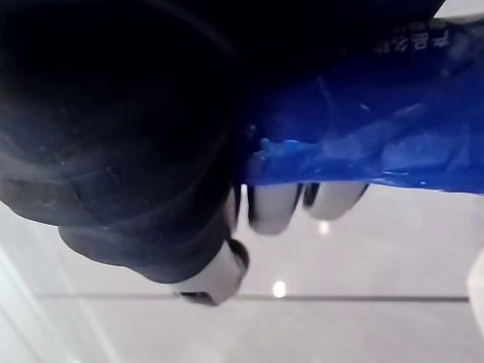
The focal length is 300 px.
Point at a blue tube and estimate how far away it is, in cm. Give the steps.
Pixel: (444, 104)
Opposite edges: (403, 26), (403, 186)
Apparent size = 186 - 26 = 160 px
Physical size ~ 3.7 cm
Depth = focal length * physical size / apparent size = 300 * 3.7 / 160 = 6.9 cm
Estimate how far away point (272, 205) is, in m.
0.097
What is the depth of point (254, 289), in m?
0.525
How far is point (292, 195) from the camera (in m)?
0.093
